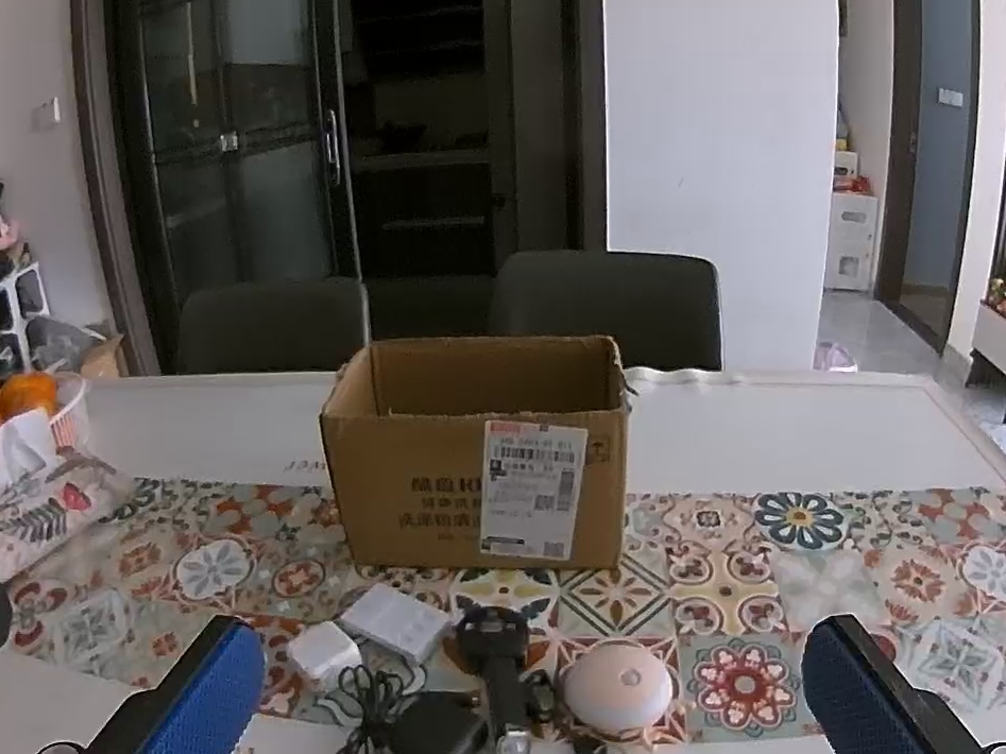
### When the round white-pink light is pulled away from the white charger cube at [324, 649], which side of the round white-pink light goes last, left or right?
left

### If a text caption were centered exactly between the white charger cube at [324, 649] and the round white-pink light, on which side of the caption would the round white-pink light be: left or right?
right

